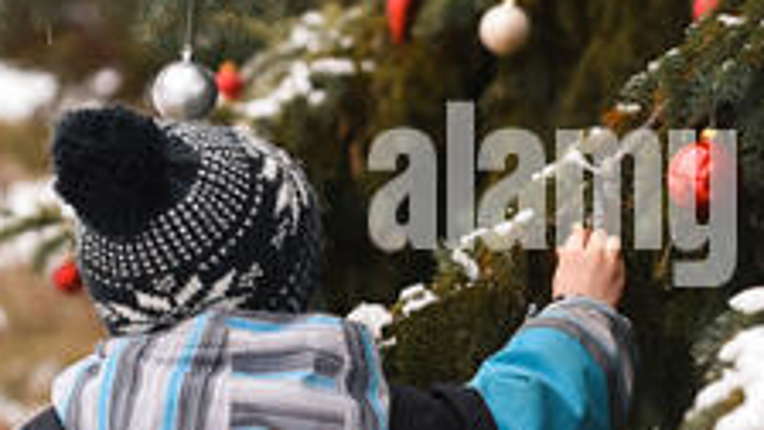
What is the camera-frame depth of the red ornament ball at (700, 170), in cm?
204.5
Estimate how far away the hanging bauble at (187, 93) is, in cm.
228.7
